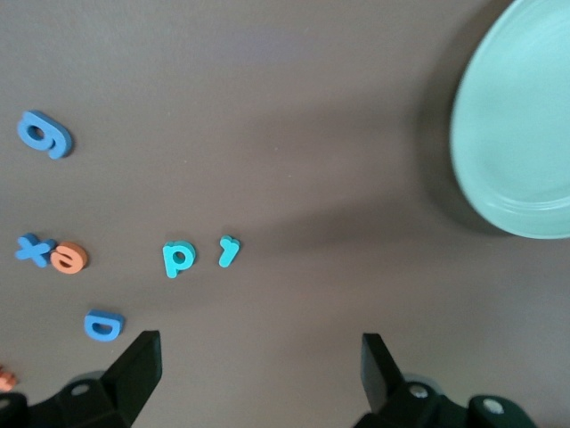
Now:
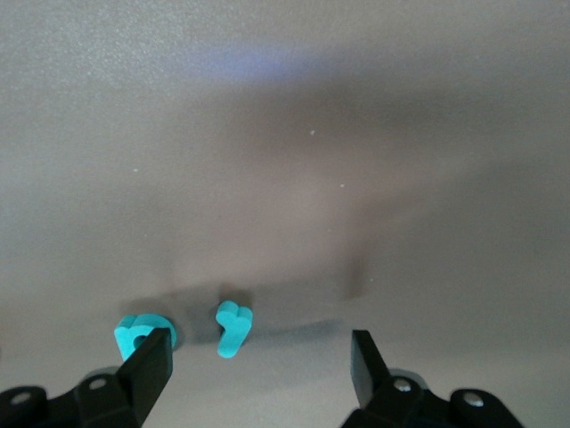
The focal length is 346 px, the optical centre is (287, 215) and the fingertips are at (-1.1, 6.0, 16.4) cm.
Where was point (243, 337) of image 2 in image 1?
[234, 254]
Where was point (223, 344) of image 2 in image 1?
[222, 259]
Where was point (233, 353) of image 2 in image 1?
[228, 264]
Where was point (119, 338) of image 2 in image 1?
[165, 252]
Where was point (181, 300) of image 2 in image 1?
[200, 232]
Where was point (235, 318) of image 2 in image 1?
[230, 243]
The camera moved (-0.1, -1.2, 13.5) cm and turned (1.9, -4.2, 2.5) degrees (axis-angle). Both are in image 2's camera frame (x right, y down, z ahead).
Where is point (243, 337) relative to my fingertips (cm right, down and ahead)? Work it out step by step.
Match in image 1: (234, 254)
Lens distortion: small
With the camera's turn undone = (234, 254) rotated by (-1.9, 4.2, -2.5) degrees = (262, 267)
Disparity in y = 267 − 337 = -70 px
Pixels from centre = 267 − 215 = 52 px
Depth = (focal length × move down − pixels from centre × move ahead) ÷ disparity = (346 × (-1.2) − 52 × 13.5) ÷ (-70) = (-415.2 − 702) ÷ (-70) = -1117.2 ÷ (-70) = 16.0 cm
Right of the camera = (x − centre x) × depth ÷ focal length = (243 − 287) × 16.0 ÷ 346 = -2.0 cm
Down from the camera = (y − centre y) × depth ÷ focal length = (337 − 215) × 16.0 ÷ 346 = 5.6 cm
Offset = (right, down, depth) − fingertips = (-2.0, 5.6, 16.0) − (-1.1, 6.0, 16.4) = (-0.9, -0.4, -0.4) cm
Between the fingers? yes
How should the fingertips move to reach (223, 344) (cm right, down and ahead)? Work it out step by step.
Match in image 1: (222, 259)
Lens distortion: small
With the camera's turn undone = (222, 259) rotated by (-1.9, 4.2, -2.5) degrees = (250, 272)
Disparity in y = 272 − 344 = -72 px
Pixels from centre = 272 − 215 = 57 px
Depth = (focal length × move down − pixels from centre × move ahead) ÷ disparity = (346 × (-1.2) − 57 × 13.5) ÷ (-72) = (-415.2 − 769.5) ÷ (-72) = -1184.7 ÷ (-72) = 16.5 cm
Right of the camera = (x − centre x) × depth ÷ focal length = (223 − 287) × 16.5 ÷ 346 = -3.1 cm
Down from the camera = (y − centre y) × depth ÷ focal length = (344 − 215) × 16.5 ÷ 346 = 6.2 cm
Offset = (right, down, depth) − fingertips = (-3.1, 6.2, 16.5) − (-1.1, 6.0, 16.4) = (-2.0, 0.2, 0.1) cm
Between the fingers? yes
